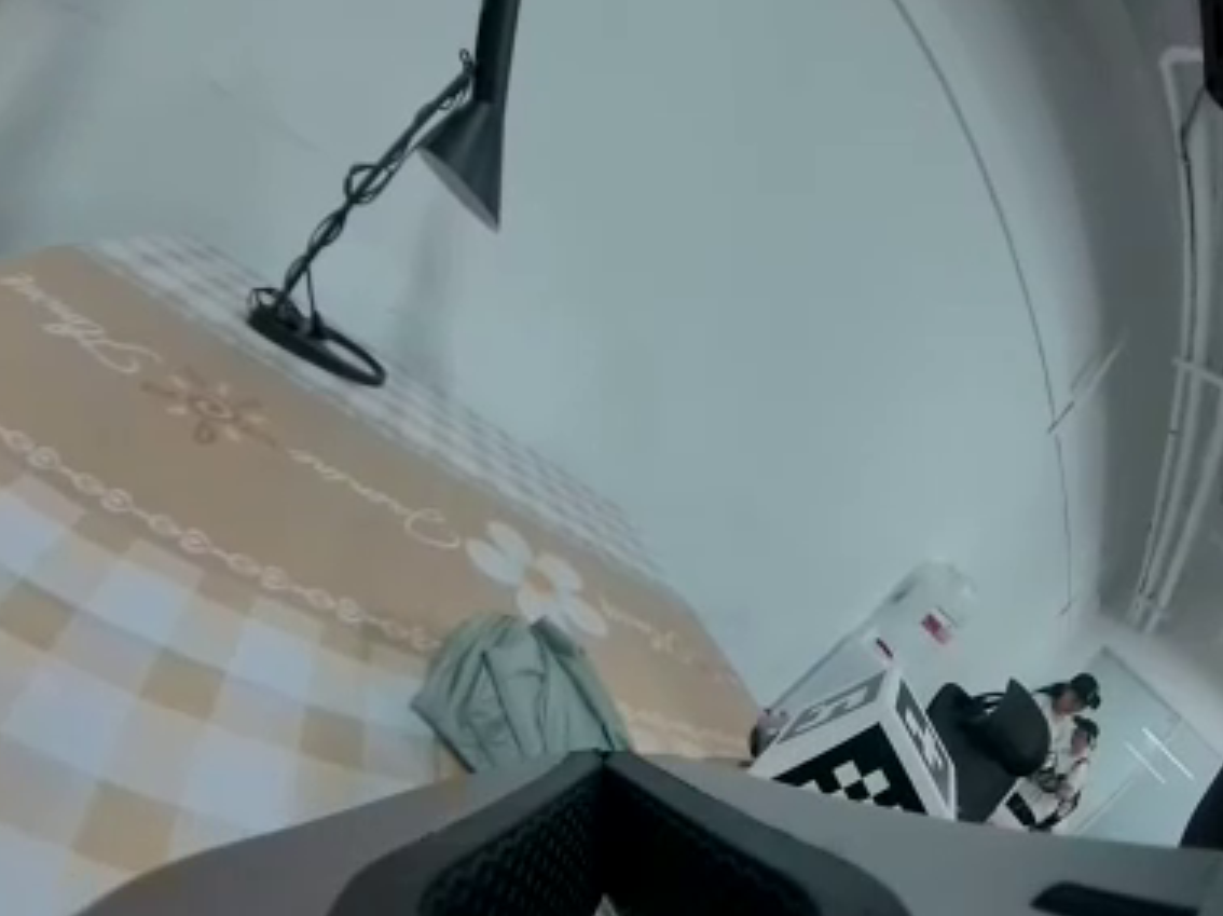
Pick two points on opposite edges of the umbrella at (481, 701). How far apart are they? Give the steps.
Actual size ~ 10.4 cm
Edge pixels: (418, 718), (594, 673)
Size in pixels = sqrt((594 - 418)**2 + (718 - 673)**2) = 182 px
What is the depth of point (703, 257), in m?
0.908
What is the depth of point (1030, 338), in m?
1.241
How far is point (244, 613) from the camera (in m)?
0.227
